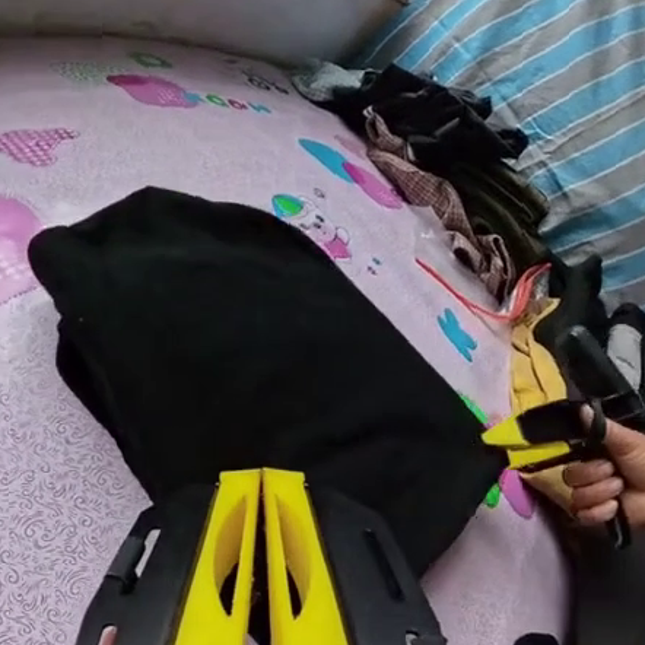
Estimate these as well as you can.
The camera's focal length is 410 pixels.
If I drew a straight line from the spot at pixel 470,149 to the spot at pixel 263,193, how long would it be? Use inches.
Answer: 24.2
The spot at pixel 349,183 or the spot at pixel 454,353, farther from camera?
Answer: spot at pixel 349,183
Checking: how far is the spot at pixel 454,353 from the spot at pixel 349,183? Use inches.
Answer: 17.7
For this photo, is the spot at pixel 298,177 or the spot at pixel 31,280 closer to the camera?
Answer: spot at pixel 31,280
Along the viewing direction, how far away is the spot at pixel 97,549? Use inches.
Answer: 8.4
